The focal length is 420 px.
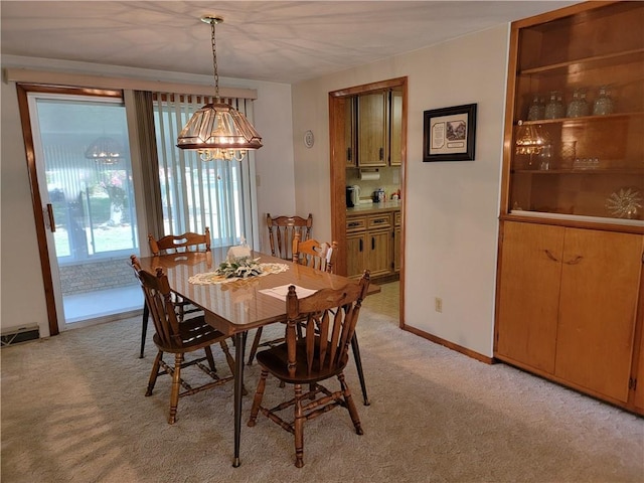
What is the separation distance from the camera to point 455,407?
2510 millimetres

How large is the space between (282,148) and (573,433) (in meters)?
3.68

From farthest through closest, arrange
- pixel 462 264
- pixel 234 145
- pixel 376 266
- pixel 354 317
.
1. pixel 376 266
2. pixel 462 264
3. pixel 234 145
4. pixel 354 317

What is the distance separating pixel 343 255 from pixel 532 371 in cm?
223

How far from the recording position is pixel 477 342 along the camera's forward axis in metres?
3.12

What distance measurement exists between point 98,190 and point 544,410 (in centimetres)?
418

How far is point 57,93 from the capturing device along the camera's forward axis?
3500 mm

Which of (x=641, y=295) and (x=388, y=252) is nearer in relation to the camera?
(x=641, y=295)

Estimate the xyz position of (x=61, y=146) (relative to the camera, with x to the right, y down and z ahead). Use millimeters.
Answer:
(-2428, -888, 3947)

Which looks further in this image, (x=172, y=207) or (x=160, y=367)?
(x=172, y=207)

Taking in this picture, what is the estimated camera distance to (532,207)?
9.24 ft

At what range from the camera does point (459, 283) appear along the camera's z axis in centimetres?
320

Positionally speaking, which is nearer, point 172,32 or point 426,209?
point 172,32

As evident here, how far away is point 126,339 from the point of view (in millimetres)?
3590

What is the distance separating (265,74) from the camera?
4.16m

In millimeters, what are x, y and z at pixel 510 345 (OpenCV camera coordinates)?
(1306, 721, 2926)

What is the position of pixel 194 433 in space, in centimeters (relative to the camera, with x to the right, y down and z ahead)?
(-70, 105, 231)

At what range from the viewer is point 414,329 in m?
3.62

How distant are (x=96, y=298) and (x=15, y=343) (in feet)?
3.31

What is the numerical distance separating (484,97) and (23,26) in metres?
2.93

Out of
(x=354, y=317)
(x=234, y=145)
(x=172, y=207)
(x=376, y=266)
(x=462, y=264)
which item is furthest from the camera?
(x=376, y=266)

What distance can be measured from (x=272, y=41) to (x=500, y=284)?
2.33m

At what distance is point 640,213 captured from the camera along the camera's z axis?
231 cm
